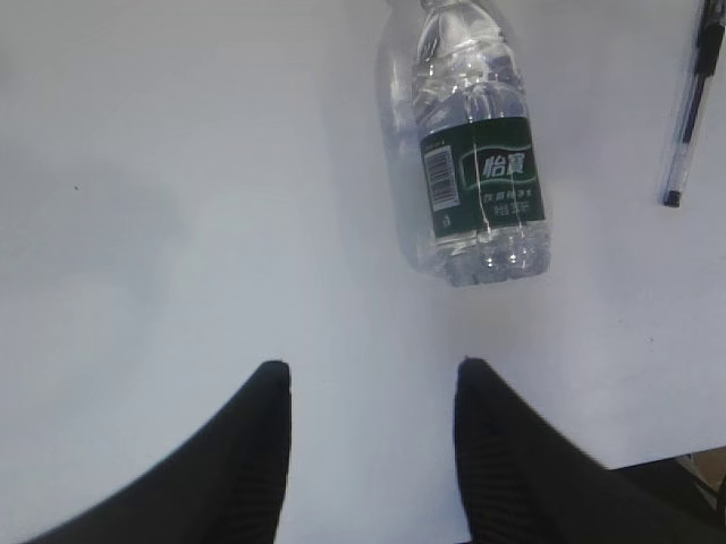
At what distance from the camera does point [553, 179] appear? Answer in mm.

339 millimeters

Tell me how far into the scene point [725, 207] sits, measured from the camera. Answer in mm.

344 millimeters

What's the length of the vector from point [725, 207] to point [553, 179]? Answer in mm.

108 millimeters

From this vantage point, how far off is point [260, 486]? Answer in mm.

92 millimeters

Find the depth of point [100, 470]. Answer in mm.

325 millimeters

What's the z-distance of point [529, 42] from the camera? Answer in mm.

340 millimeters

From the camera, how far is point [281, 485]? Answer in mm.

110 millimeters

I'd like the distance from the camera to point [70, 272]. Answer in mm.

326 millimeters

